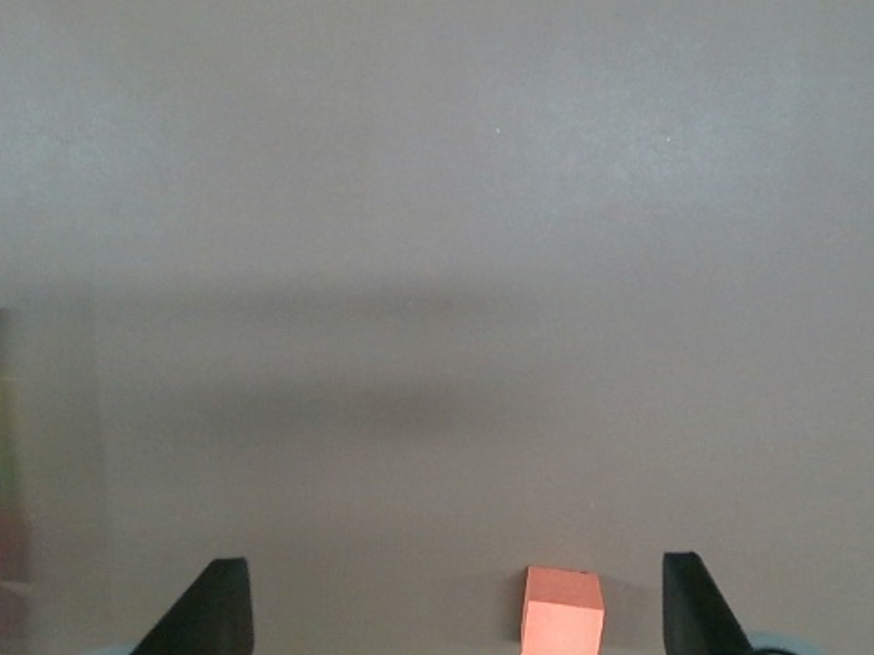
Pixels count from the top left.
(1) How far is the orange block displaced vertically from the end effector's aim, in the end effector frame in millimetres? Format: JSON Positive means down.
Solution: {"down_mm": 232}
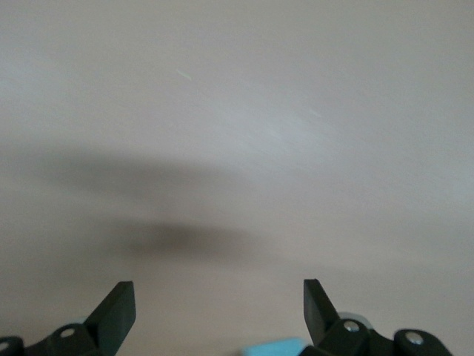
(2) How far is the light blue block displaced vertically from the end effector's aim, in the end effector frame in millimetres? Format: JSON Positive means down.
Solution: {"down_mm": 136}
